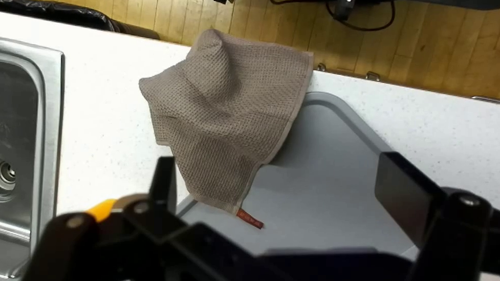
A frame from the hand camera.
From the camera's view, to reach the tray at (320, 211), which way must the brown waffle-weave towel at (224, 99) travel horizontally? right
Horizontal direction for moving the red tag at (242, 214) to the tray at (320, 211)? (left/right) right
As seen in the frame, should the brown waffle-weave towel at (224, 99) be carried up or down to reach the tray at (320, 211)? down
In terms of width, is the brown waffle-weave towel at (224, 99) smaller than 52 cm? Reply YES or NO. YES
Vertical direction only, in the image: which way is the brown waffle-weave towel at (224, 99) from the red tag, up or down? up
